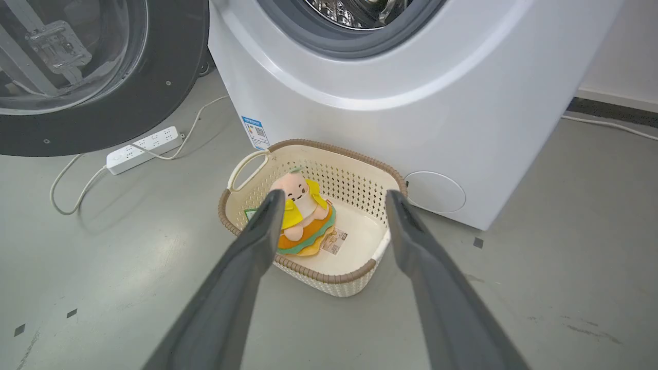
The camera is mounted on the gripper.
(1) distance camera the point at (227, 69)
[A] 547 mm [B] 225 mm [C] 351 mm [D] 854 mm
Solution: A
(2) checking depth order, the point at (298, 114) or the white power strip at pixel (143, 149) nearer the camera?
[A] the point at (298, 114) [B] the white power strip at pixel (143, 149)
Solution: A
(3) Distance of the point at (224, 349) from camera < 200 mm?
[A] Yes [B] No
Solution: A
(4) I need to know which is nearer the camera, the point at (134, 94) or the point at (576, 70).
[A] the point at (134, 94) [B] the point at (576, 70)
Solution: B
